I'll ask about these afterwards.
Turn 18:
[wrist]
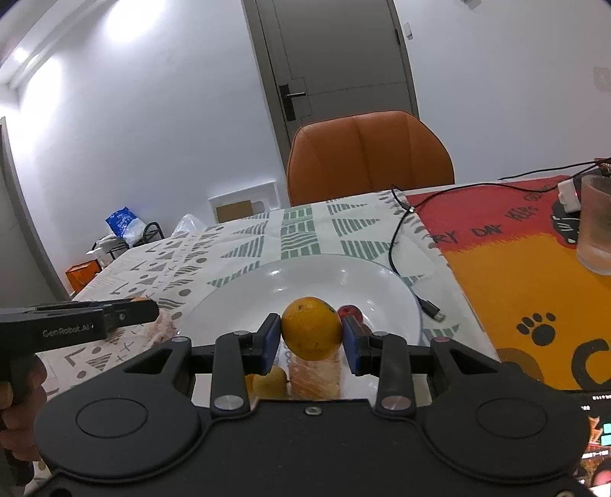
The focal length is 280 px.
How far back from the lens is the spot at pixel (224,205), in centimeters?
about 176.7 centimetres
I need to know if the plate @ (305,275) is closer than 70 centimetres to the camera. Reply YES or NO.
YES
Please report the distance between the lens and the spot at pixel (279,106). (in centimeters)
about 153.2 centimetres
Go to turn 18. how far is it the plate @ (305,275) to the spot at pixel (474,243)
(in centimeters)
about 22.4 centimetres
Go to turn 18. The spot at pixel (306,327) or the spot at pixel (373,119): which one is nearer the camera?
the spot at pixel (306,327)
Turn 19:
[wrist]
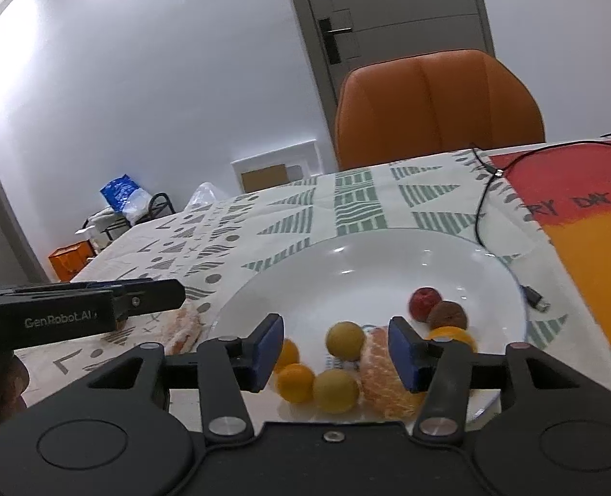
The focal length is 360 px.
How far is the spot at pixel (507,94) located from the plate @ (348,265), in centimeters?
about 64.6 centimetres
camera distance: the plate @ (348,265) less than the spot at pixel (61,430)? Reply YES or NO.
NO
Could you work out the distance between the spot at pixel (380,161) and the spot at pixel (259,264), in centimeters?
about 44.4 centimetres
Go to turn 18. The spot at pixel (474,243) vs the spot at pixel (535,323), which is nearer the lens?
the spot at pixel (535,323)
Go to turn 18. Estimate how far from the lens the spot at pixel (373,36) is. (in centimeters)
about 131.5 centimetres
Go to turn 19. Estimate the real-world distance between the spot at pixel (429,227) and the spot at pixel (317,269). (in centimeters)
about 13.2 centimetres
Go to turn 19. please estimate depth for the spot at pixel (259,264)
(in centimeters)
about 38.3 centimetres
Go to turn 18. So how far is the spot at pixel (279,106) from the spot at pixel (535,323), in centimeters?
about 167.8 centimetres
